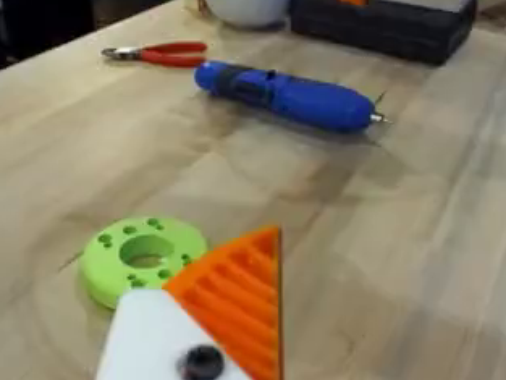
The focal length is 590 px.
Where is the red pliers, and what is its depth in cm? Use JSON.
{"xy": [157, 52], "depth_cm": 75.8}
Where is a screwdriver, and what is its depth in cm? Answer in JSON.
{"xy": [282, 94], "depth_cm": 60.9}
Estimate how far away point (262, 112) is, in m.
0.647
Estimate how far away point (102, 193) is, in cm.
50.5
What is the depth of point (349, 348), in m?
0.376
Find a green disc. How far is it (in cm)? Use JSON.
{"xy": [144, 256], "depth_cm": 43.2}
